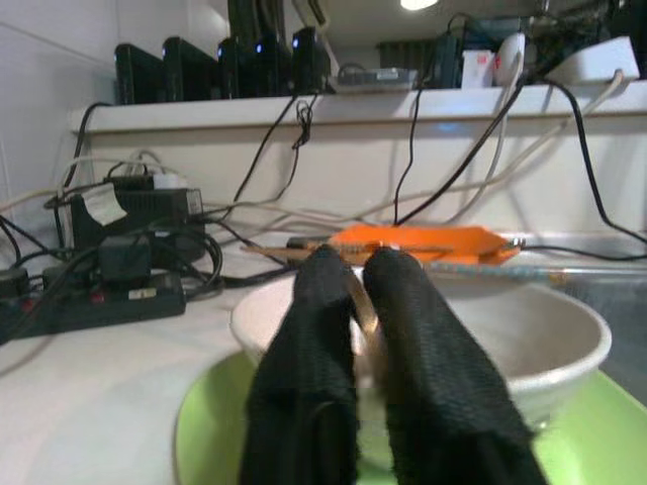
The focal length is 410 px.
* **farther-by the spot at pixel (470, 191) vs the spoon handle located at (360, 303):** 53.0 centimetres
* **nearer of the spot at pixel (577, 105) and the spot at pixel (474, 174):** the spot at pixel (577, 105)
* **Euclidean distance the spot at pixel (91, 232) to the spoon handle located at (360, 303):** 56.1 centimetres
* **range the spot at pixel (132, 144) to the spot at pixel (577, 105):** 66.8 centimetres
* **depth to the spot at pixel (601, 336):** 15.9 centimetres
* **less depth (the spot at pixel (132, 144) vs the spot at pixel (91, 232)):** the spot at pixel (91, 232)
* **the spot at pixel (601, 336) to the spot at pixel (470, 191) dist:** 48.5 centimetres
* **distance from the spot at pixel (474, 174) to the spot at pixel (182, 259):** 43.0 centimetres
